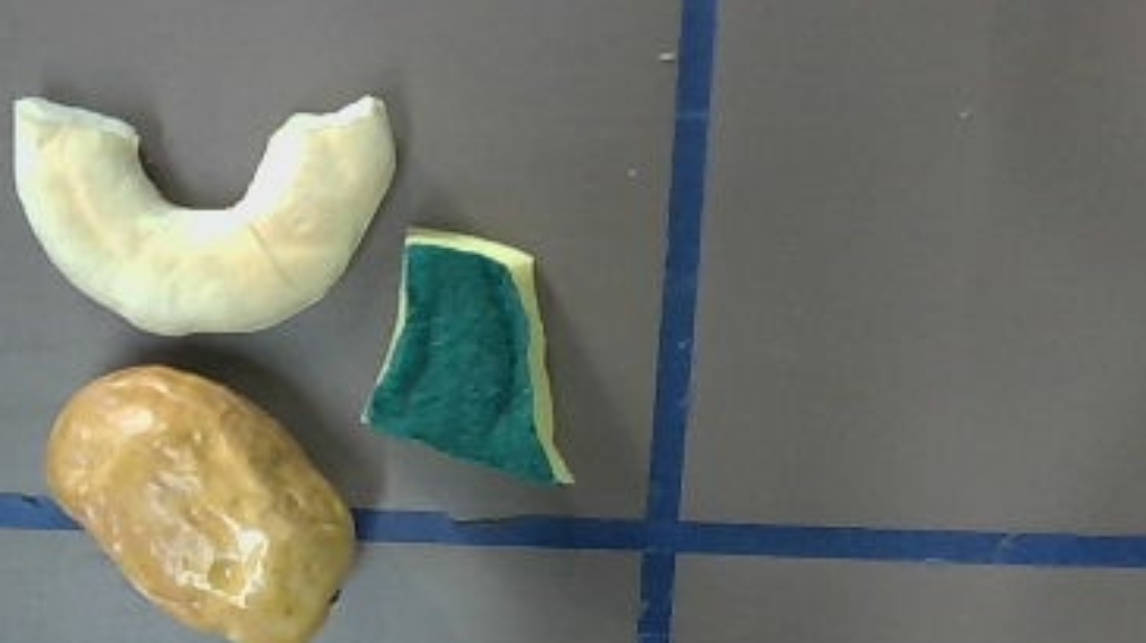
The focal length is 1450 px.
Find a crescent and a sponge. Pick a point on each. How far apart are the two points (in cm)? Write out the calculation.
Crescent: pixel (202, 233), depth: about 39.2 cm
Sponge: pixel (469, 352), depth: about 39.7 cm
Difference across the image: about 7.9 cm
Depth difference = 39.7 - 39.2 = 0.5 cm
Straight-line distance = sqrt(difference across the image^2 + depth difference^2) = sqrt(7.9^2 + 0.5^2) = 7.9 cm
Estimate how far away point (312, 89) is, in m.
0.411
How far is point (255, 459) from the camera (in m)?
0.386
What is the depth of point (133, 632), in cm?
44.2
